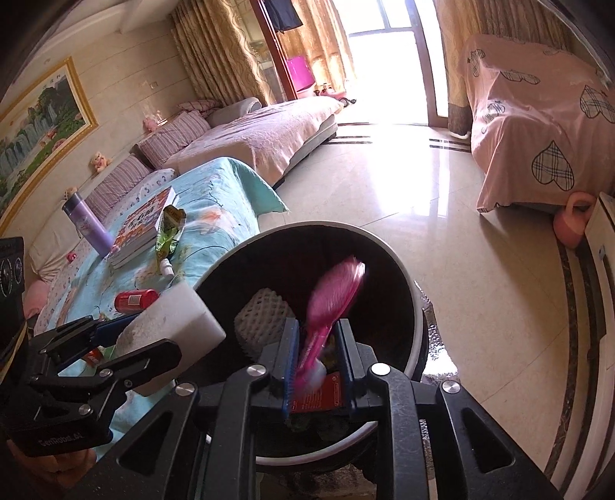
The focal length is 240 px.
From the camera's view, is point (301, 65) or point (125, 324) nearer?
point (125, 324)

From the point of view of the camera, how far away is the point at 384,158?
1.34 meters

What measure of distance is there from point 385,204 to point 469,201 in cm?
41.0

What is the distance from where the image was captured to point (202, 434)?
0.05 metres

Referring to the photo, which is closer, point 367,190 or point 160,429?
point 160,429

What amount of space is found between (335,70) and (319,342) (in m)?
3.63

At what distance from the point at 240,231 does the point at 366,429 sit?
359 mm

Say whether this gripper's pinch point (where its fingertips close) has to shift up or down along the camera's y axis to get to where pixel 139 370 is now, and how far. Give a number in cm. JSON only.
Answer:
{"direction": "down", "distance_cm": 1.9}

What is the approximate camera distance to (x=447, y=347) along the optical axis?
1.775 feet

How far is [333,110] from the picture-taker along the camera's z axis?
1.56 m

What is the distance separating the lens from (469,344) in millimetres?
520

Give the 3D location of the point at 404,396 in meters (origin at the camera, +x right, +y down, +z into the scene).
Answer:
(0.029, 0.042, 0.063)

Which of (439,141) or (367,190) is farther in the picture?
(439,141)

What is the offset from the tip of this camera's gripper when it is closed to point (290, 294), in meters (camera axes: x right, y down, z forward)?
(-0.025, -0.003, 0.130)

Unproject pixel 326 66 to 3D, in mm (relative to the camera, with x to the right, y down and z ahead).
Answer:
(195, -2794, 2487)

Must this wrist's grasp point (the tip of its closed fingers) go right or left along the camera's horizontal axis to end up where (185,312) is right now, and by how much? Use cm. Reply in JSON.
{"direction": "left", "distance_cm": 7.9}

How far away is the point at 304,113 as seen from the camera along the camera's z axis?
136.2 cm

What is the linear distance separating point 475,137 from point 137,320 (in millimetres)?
1255

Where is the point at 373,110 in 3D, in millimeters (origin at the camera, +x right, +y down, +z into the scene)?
(679, -1707, 2173)

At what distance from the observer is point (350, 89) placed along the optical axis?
2.57 m

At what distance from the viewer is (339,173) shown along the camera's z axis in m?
1.35

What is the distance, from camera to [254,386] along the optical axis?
0.07 metres

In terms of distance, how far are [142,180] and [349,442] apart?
2334 mm

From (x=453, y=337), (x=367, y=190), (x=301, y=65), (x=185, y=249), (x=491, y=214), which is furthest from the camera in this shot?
(x=301, y=65)

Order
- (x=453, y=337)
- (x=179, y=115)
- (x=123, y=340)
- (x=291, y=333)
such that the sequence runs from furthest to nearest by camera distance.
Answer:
1. (x=179, y=115)
2. (x=453, y=337)
3. (x=123, y=340)
4. (x=291, y=333)

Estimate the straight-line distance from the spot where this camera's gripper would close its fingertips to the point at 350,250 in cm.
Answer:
10.1

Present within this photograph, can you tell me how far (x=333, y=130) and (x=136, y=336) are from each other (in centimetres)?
199.7
